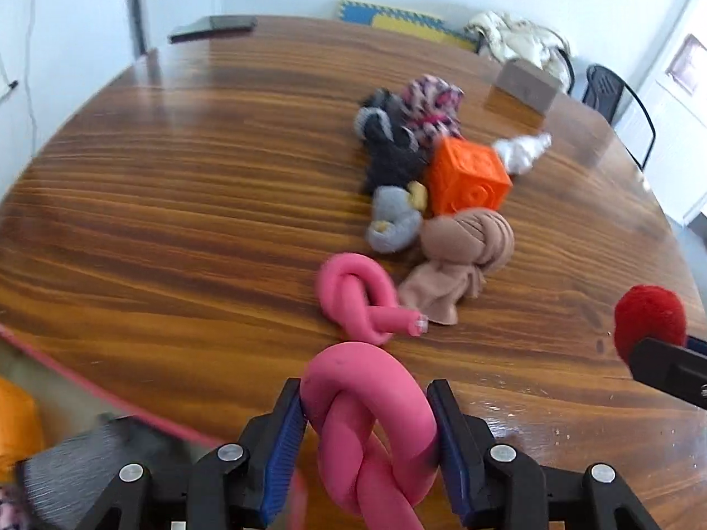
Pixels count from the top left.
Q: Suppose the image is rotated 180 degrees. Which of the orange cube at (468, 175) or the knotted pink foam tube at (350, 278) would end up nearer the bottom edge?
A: the orange cube
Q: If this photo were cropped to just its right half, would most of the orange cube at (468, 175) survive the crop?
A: yes
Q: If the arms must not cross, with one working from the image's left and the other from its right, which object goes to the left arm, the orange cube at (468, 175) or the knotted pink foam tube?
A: the knotted pink foam tube
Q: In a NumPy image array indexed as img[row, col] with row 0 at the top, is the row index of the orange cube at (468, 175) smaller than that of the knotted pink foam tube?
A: yes
